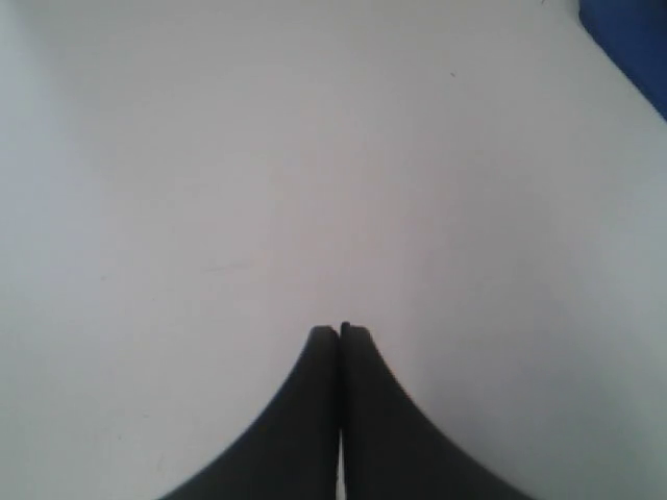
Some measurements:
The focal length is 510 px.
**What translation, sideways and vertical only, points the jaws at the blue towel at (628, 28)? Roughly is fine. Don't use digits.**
right two hundred twenty-six millimetres, then up seventy-five millimetres

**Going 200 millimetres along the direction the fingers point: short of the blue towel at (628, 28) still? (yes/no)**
yes

